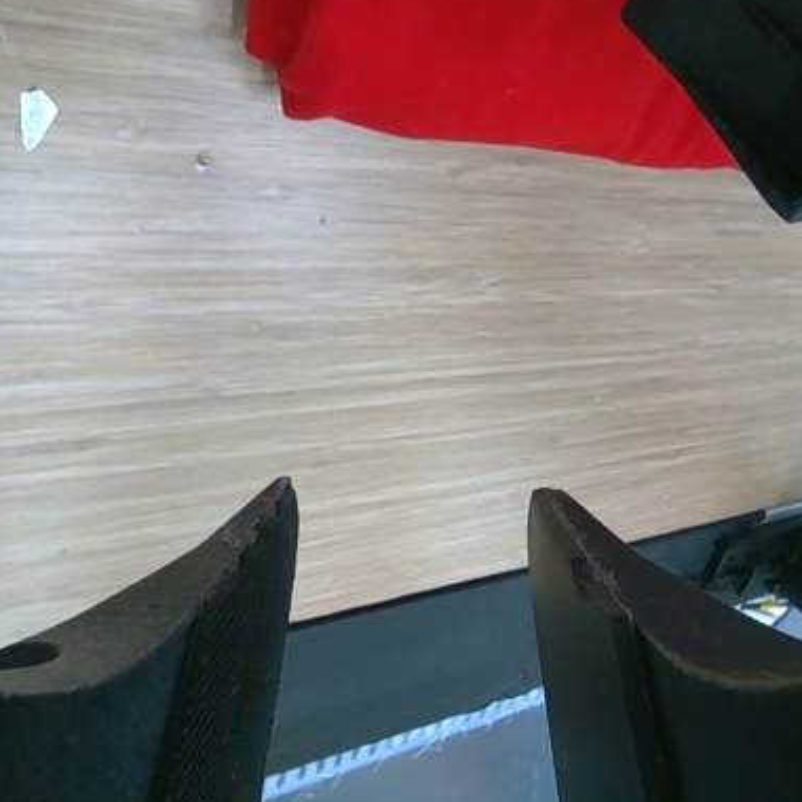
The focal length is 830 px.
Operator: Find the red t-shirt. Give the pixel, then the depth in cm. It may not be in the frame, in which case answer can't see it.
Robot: 480,13, 22.6 cm
